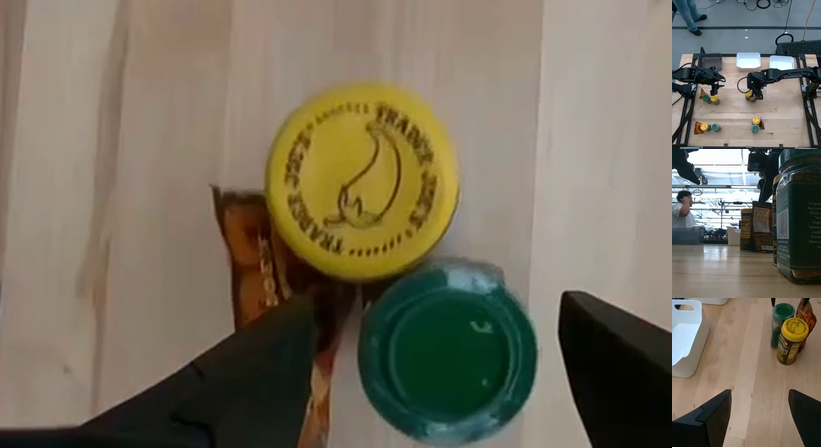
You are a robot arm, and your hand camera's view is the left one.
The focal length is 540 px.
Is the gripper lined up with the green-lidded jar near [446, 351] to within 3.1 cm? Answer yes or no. yes
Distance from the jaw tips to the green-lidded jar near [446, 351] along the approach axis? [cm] 1.6
